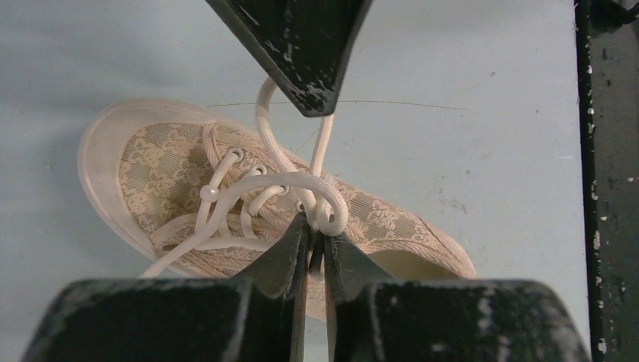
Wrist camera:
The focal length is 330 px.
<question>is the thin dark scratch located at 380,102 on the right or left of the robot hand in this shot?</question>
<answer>Right</answer>
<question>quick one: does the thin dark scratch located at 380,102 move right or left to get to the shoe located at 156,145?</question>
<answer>Left</answer>
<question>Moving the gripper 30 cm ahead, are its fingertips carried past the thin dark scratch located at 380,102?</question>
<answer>Yes</answer>
